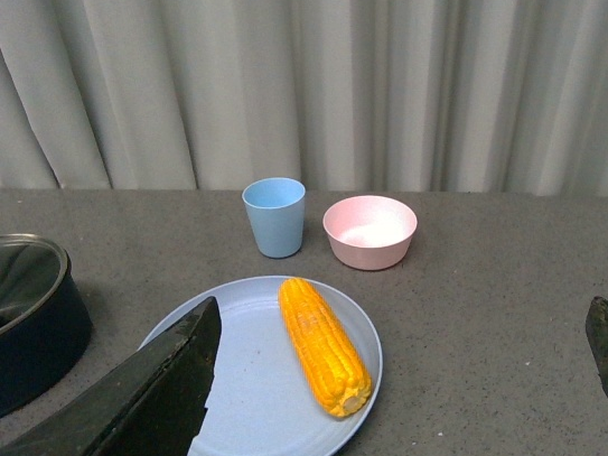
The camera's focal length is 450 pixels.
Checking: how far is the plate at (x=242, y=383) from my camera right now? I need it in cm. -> 40.6
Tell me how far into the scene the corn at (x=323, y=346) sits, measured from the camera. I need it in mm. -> 384
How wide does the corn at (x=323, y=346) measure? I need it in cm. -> 4.8
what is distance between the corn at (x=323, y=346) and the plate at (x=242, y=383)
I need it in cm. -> 8.9
